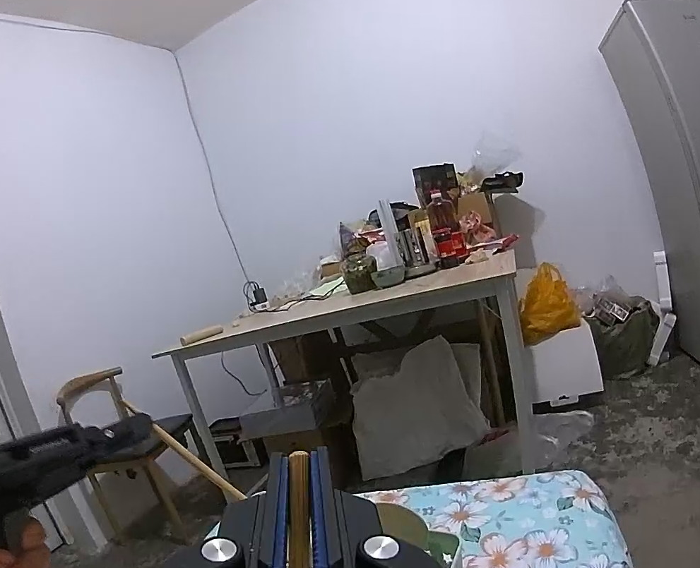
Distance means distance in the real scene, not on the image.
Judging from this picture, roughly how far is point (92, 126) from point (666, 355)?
10.475 feet

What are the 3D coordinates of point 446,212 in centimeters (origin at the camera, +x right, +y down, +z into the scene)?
(34.6, -26.2, 153.2)

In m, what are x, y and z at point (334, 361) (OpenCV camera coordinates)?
(-0.082, 0.416, 2.317)

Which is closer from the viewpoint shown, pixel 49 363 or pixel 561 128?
pixel 49 363

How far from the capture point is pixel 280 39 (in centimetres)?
246.4

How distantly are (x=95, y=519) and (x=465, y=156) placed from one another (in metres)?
2.484

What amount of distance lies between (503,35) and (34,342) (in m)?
2.709

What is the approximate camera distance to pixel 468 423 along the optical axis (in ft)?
5.158

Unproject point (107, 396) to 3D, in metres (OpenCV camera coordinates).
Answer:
(-1.060, 0.468, 1.643)

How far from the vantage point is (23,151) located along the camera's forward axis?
154.3cm

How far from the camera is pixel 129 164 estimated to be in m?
2.159

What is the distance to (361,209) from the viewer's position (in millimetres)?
2446

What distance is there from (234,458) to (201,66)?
258.6 centimetres

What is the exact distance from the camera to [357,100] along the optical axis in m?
2.353

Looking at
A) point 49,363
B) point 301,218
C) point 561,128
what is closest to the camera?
point 49,363

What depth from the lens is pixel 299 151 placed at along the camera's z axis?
253.2 cm

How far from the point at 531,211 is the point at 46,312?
2.333 metres

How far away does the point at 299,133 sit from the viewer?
8.249 ft

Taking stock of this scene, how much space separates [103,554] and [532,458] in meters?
1.634

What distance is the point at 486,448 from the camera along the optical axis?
1293 millimetres

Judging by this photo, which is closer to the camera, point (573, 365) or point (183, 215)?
point (573, 365)

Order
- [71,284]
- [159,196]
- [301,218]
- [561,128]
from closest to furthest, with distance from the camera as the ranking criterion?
[71,284] → [561,128] → [159,196] → [301,218]

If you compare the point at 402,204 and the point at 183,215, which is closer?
the point at 402,204
